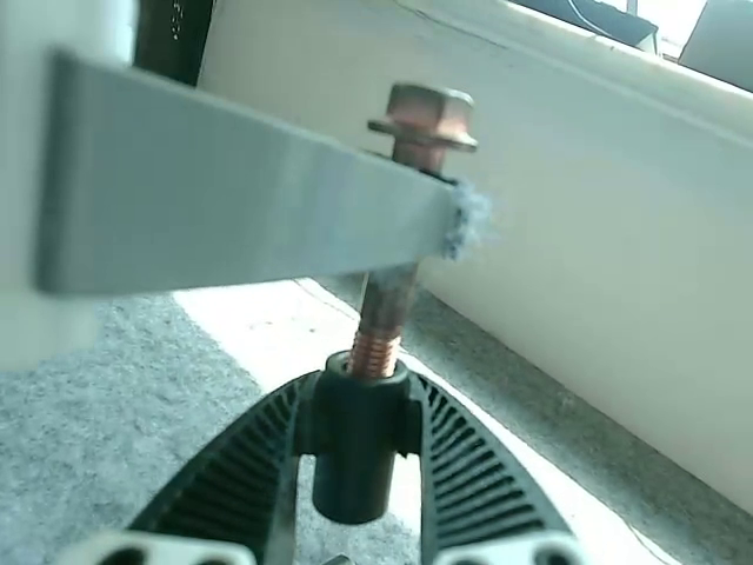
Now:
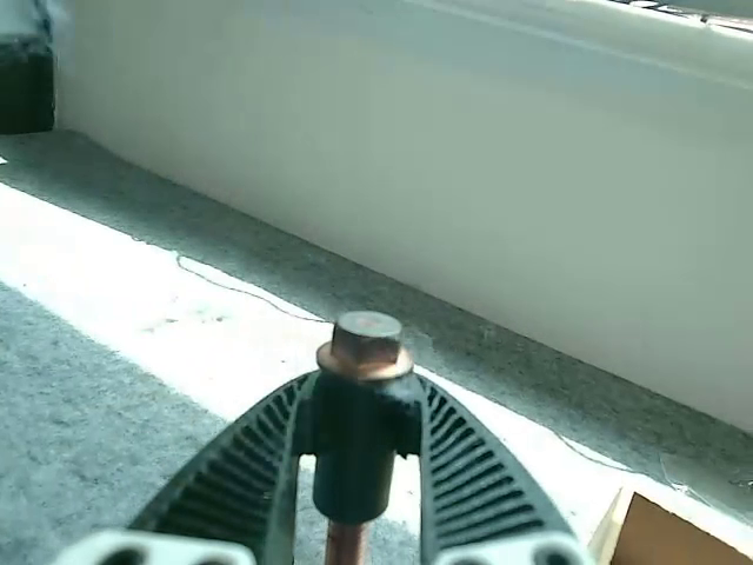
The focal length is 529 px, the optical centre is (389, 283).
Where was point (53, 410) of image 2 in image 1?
[159, 385]
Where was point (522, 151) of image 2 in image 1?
[638, 226]
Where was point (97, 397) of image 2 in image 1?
[197, 381]
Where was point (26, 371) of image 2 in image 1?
[140, 342]
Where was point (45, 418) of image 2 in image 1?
[151, 391]
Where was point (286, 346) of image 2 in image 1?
hidden
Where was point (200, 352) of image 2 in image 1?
[292, 359]
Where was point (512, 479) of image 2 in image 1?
on the gripper
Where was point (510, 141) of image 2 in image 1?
[626, 215]
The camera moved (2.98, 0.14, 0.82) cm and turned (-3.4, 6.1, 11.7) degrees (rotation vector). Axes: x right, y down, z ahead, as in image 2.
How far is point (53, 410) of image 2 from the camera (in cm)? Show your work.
In image 1: (159, 385)
Lens distortion: small
Without the rotation = (159, 385) rotated by (3.4, -6.1, -11.7) degrees = (116, 409)
Shift in x = 116 − 53 = 63 px
Pixels from centre = 116 − 389 = -273 px
Depth = (focal length × move right − pixels from centre × move ahead) / shift = (529 × 2.98 − (-273) × 0.82) / 63 = (1576.42 − (-223.86)) / 63 = 1800.28 / 63 = 28.6 cm
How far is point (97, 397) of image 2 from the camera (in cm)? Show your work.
In image 1: (197, 381)
Lens distortion: small
Without the rotation = (197, 381) rotated by (3.4, -6.1, -11.7) degrees = (155, 396)
Shift in x = 155 − 97 = 58 px
Pixels from centre = 155 − 389 = -234 px
Depth = (focal length × move right − pixels from centre × move ahead) / shift = (529 × 2.98 − (-234) × 0.82) / 58 = (1576.42 − (-191.88)) / 58 = 1768.3 / 58 = 30.5 cm
